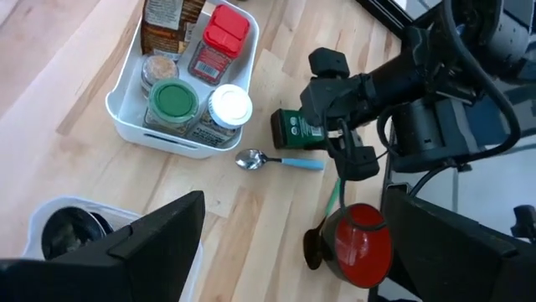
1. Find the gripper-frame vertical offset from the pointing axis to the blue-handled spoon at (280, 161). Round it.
Down 10 centimeters.
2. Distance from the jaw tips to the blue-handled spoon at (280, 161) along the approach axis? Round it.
Around 29 centimeters.
